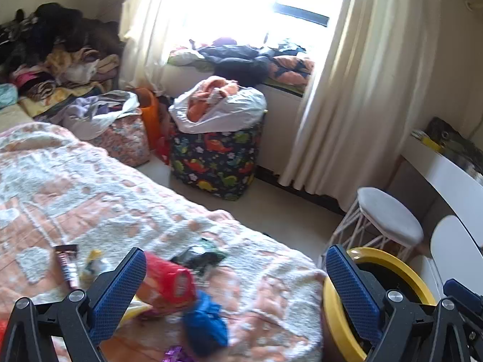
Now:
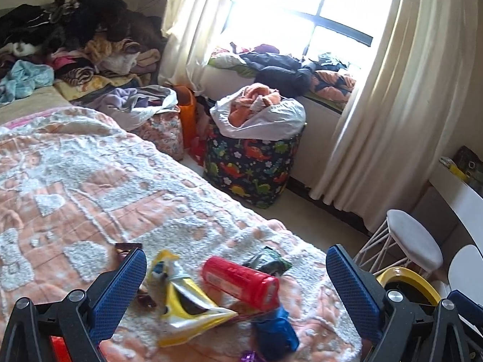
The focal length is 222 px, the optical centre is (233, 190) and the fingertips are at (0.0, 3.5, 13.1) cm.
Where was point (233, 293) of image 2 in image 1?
[153, 287]
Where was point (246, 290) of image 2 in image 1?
[159, 283]
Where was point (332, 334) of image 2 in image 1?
[276, 327]
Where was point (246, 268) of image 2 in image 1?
[162, 261]
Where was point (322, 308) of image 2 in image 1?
[261, 300]
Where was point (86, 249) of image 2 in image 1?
[33, 254]
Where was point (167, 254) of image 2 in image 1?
[97, 253]
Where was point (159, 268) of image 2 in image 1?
[90, 266]
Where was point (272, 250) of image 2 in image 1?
[208, 241]
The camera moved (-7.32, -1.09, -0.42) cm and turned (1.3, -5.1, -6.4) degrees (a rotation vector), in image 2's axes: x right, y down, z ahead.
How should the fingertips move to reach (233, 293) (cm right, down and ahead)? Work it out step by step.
Match in image 1: (153, 287)
Lens distortion: too large to triangulate
Estimated depth: about 20.2 cm
Right of the camera: about 0.0 cm
Down from the camera: about 10.2 cm
Offset = (right, down, depth) - fingertips = (0.0, 10.2, 20.2) - (0.0, 3.5, 13.1) = (0.0, 6.7, 7.1) cm
Between the fingers? no
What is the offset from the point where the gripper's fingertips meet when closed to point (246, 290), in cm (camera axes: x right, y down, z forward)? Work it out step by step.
Match in image 1: (159, 283)
Lens distortion: too large to triangulate
Estimated depth: about 19.2 cm
Right of the camera: about 1.2 cm
Down from the camera: about 9.3 cm
Offset = (right, down, depth) - fingertips = (1.2, 9.3, 19.2) - (0.0, 3.5, 13.1) = (1.2, 5.8, 6.1) cm
Between the fingers? no
